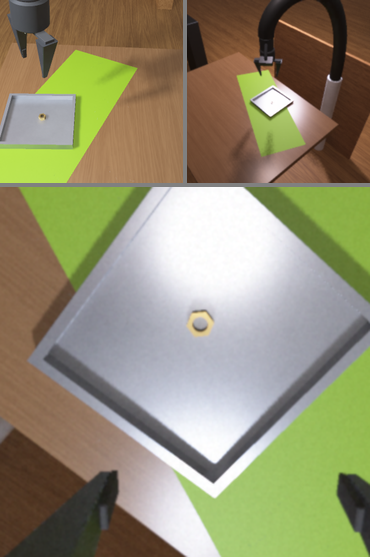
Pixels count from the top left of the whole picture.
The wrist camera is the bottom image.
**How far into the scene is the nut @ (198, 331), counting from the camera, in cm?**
It's 31.8 cm away.

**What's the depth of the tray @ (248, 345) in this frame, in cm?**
Its depth is about 32.5 cm.

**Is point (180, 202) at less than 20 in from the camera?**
yes

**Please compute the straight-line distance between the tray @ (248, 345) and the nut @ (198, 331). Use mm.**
approx 37 mm

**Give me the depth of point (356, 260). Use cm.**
Somewhere near 30.4 cm.

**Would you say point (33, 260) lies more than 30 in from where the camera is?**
no

